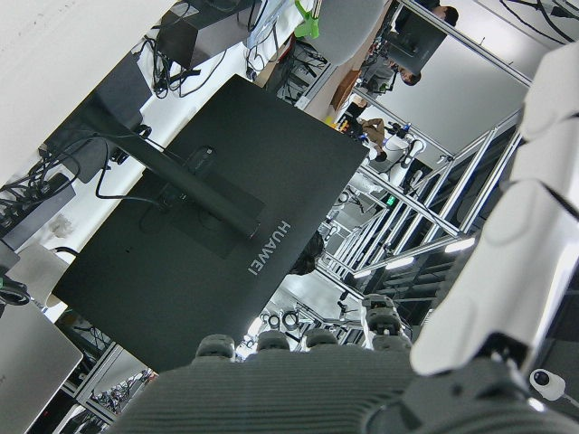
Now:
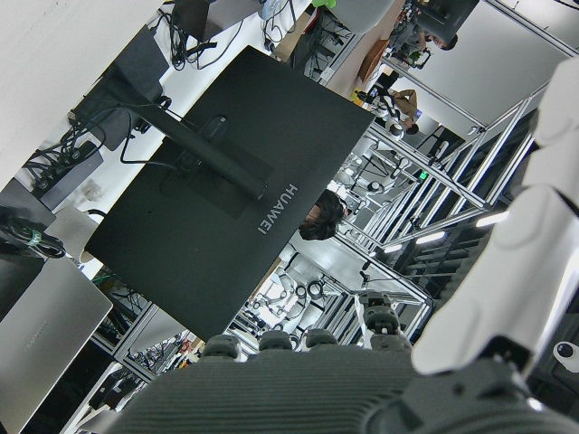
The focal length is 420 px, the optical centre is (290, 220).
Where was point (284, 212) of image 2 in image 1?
[276, 251]
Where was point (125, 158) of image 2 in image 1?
[101, 193]
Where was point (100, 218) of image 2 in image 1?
[70, 257]
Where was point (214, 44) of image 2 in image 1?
[198, 72]
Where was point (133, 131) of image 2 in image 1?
[109, 162]
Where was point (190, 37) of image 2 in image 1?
[174, 64]
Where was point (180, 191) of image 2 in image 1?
[162, 228]
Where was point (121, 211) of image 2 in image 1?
[95, 250]
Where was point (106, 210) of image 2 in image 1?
[76, 247]
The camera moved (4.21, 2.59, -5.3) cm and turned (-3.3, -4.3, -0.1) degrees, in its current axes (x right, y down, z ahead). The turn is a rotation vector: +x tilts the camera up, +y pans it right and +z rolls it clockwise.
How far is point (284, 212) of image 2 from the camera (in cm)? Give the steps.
Same point in image 1: (276, 251)
Lens distortion: small
Corrected for the turn = (276, 251) rotated by (3.3, 4.3, 0.1) degrees = (308, 227)
Disparity in x = 308 - 284 = 24 px
Pixels from centre = 308 - 290 = 18 px
Depth = (focal length * move right - pixels from centre * move ahead) / disparity = (420 * 4.21 - 18 * (-5.3)) / 24 = (1768.2 - (-95.4)) / 24 = 1863.6 / 24 = 77.6 cm
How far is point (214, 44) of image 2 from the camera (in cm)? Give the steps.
Same point in image 1: (198, 72)
Lens distortion: small
Corrected for the turn = (198, 72) rotated by (3.3, 4.3, 0.1) degrees = (229, 46)
Disparity in x = 229 - 214 = 15 px
Pixels from centre = 229 - 290 = -61 px
Depth = (focal length * move right - pixels from centre * move ahead) / disparity = (420 * 4.21 - (-61) * (-5.3)) / 15 = (1768.2 - 323.3) / 15 = 1444.9 / 15 = 96.3 cm
